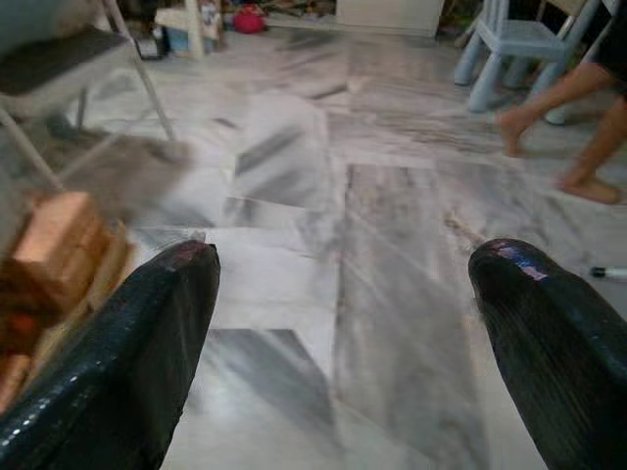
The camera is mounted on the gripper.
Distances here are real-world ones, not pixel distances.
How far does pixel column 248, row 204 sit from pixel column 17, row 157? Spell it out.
fifty-seven centimetres

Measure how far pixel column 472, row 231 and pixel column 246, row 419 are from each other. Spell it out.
eighty-two centimetres

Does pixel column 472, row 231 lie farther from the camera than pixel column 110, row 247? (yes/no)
yes

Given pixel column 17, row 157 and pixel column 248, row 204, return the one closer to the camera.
pixel column 17, row 157

